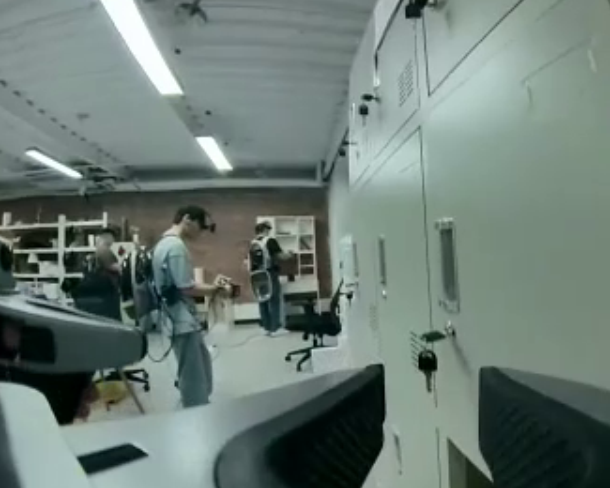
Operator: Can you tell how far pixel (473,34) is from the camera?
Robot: About 22.0 centimeters
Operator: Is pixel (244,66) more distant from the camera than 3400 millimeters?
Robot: Nope
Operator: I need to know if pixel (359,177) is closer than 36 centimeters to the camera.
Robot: Nope
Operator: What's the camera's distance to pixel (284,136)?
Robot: About 432.3 centimeters
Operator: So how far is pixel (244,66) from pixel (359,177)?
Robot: About 251.6 centimeters
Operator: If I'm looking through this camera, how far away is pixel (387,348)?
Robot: About 59.7 centimeters
